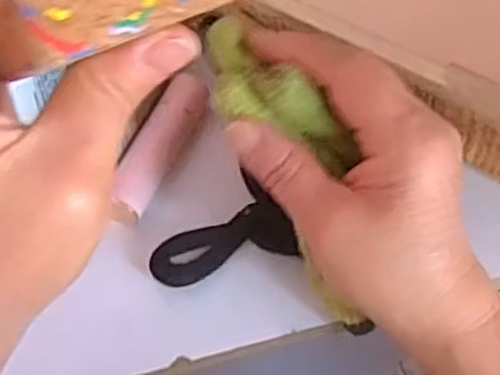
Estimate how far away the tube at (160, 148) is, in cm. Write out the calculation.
Edge pixels: (201, 80), (113, 220)
Real size: about 7.9 cm
Apparent size = sqrt((201 - 113)^2 + (220 - 80)^2) = 165 px
Focal length: about 760 px
Depth = focal length * real size / apparent size = 760 * 7.9 / 165 = 36.4 cm
